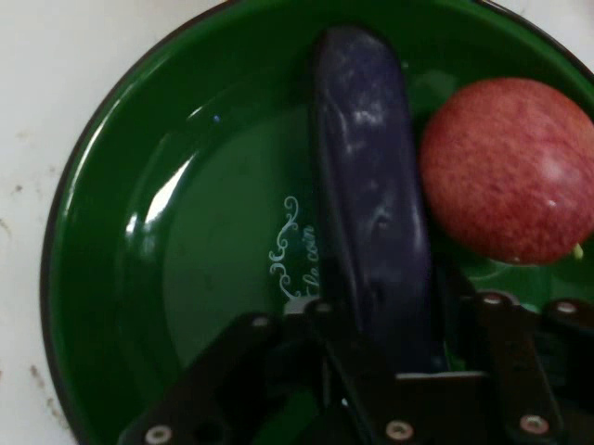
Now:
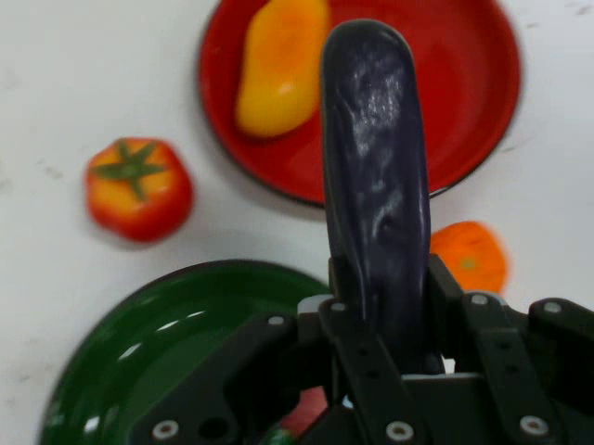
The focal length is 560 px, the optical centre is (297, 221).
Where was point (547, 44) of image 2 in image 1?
out of view
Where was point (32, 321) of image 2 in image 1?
[4, 106]
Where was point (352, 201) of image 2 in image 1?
moved
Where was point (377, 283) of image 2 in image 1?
moved
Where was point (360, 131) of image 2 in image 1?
moved
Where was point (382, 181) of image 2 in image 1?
moved
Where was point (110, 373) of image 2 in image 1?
[135, 170]
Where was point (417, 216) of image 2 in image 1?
moved
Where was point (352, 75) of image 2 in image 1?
moved
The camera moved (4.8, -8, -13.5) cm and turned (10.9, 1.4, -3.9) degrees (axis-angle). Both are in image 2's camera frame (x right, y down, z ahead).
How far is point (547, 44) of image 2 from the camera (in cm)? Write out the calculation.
Match in image 1: out of view, so can't triangulate
Estimated depth: about 46.6 cm
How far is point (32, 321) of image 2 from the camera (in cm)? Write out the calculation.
Match in image 1: (4, 106)
Lens distortion: small
Without the rotation = (4, 106) rotated by (-10.9, -1.4, 3.9) degrees = (-2, 194)
Disparity in y = 194 - 321 = -127 px
Pixels from centre = 194 - 221 = -27 px
Depth = (focal length * move down - pixels from centre * move ahead) / disparity = (560 * (-8) - (-27) * (-13.5)) / (-127) = (-4480 - 364.5) / (-127) = -4844.5 / (-127) = 38.1 cm
